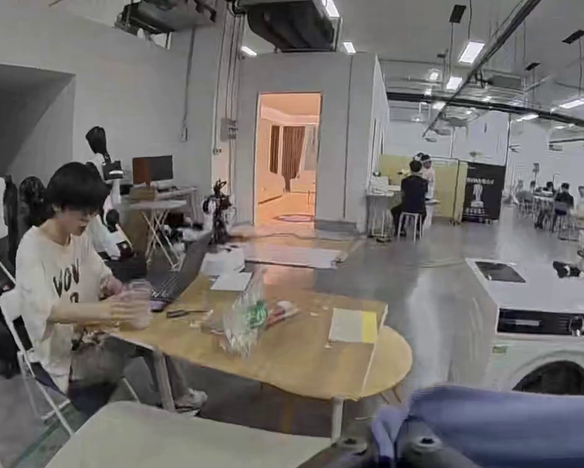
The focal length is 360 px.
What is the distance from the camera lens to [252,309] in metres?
0.945

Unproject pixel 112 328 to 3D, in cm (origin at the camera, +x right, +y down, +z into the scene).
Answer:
(-58.6, 28.0, 105.1)

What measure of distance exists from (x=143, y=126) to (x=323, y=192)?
121.05 inches

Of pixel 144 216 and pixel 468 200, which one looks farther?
pixel 468 200

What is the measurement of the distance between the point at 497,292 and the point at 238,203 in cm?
552.9

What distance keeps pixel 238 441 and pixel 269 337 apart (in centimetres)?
31.8

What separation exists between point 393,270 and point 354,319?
3107mm

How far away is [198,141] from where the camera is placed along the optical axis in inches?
221.13

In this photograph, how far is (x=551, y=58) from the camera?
5.962 m

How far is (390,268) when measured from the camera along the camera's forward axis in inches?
165.14

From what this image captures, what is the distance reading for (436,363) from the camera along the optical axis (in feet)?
7.222

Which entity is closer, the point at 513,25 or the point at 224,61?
the point at 513,25

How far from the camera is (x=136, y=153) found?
489.5cm

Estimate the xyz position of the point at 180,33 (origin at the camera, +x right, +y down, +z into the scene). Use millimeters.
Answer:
(-1985, -3246, 5269)

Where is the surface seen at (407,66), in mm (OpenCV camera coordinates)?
(2294, -3644, 6880)

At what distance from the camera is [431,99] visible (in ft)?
21.859

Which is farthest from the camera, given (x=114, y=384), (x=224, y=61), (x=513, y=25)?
(x=224, y=61)

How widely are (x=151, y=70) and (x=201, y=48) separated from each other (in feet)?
2.973

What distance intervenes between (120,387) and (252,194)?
17.048 feet

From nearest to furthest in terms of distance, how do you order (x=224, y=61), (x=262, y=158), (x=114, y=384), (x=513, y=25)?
(x=114, y=384) < (x=513, y=25) < (x=224, y=61) < (x=262, y=158)

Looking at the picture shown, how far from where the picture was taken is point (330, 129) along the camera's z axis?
18.888 feet

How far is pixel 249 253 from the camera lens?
4.681 metres
